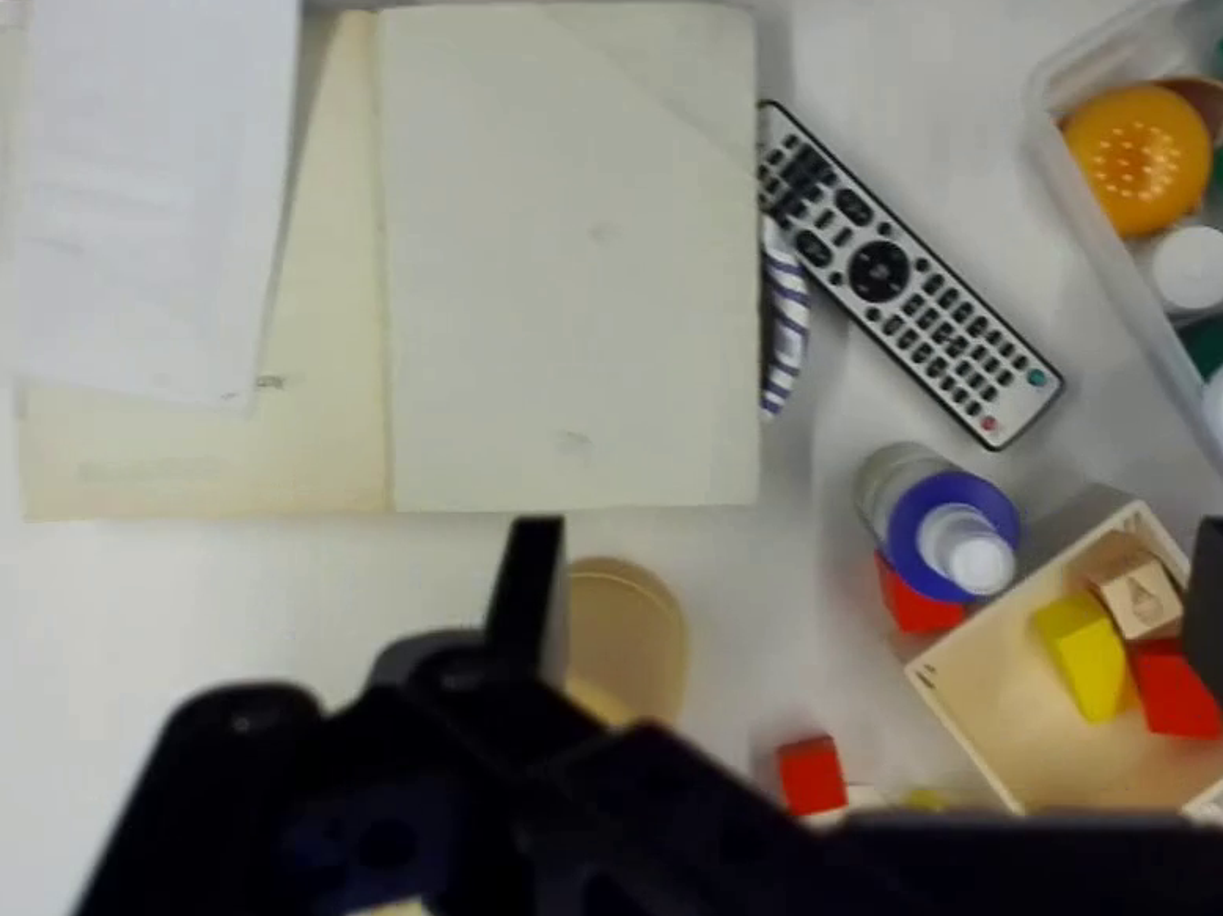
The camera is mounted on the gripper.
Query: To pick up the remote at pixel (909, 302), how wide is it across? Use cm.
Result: approx. 4.8 centimetres
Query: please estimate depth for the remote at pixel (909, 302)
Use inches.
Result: approx. 21.6 inches
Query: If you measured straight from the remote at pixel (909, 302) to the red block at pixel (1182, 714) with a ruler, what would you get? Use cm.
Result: approx. 23.4 centimetres
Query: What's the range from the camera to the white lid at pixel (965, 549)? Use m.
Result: approx. 0.396 metres
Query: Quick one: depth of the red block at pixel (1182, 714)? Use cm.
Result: approx. 54.6 centimetres
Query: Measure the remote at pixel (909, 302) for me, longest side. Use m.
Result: approx. 0.182 metres
